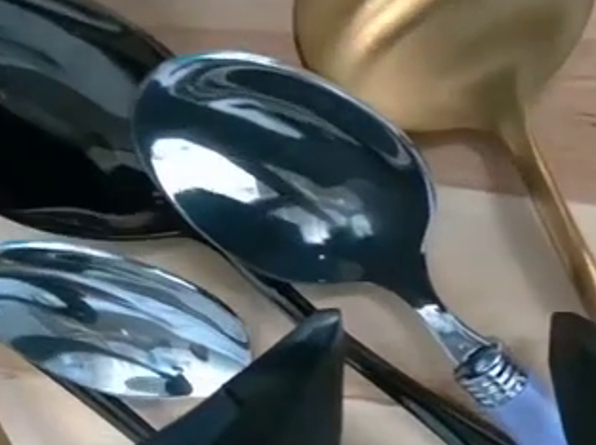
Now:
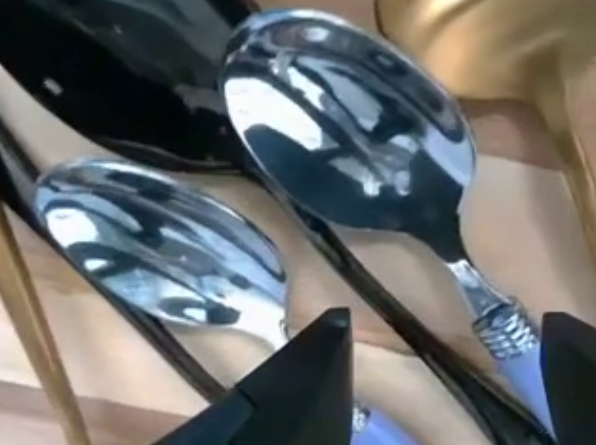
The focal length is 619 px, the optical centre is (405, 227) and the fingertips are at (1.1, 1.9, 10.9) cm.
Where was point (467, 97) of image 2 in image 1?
[417, 130]
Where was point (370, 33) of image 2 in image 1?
[298, 70]
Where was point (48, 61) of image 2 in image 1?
out of view
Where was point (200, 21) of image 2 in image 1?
[102, 76]
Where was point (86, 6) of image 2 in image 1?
out of view
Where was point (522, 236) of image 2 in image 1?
[495, 270]
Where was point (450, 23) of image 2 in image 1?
[384, 53]
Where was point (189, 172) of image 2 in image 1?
[119, 239]
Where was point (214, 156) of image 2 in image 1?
[142, 224]
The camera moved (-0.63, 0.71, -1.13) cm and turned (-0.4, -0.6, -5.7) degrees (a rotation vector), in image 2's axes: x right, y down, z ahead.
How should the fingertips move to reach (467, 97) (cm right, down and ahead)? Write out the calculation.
In image 1: (417, 130)
Lens distortion: small
Without the rotation = (417, 130) rotated by (0.4, 0.6, 5.7) degrees = (433, 128)
Disparity in x = 433 − 467 = -34 px
Pixels from centre = 433 − 405 = 28 px
Depth = (focal length × move right − pixels from centre × move ahead) ÷ disparity = (619 × (-0.63) − 28 × (-1.13)) ÷ (-34) = (-389.97 − (-31.64)) ÷ (-34) = -358.33 ÷ (-34) = 10.5 cm
Right of the camera = (x − centre x) × depth ÷ focal length = (467 − 405) × 10.5 ÷ 619 = 1.1 cm
Down from the camera = (y − centre y) × depth ÷ focal length = (97 − 227) × 10.5 ÷ 619 = -2.2 cm
Offset = (right, down, depth) − fingertips = (1.1, -2.2, 10.5) − (1.1, 1.9, 10.9) = (0.0, -4.1, -0.4) cm
Between the fingers? no
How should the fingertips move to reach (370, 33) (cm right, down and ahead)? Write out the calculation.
In image 1: (298, 70)
Lens distortion: small
Without the rotation = (298, 70) rotated by (0.4, 0.6, 5.7) degrees = (321, 56)
Disparity in x = 321 − 370 = -49 px
Pixels from centre = 321 − 405 = -84 px
Depth = (focal length × move right − pixels from centre × move ahead) ÷ disparity = (619 × (-0.63) − (-84) × (-1.13)) ÷ (-49) = (-389.97 − 94.92) ÷ (-49) = -484.89 ÷ (-49) = 9.9 cm
Right of the camera = (x − centre x) × depth ÷ focal length = (370 − 405) × 9.9 ÷ 619 = -0.6 cm
Down from the camera = (y − centre y) × depth ÷ focal length = (33 − 227) × 9.9 ÷ 619 = -3.1 cm
Offset = (right, down, depth) − fingertips = (-0.6, -3.1, 9.9) − (1.1, 1.9, 10.9) = (-1.7, -5.0, -1.0) cm
Between the fingers? no
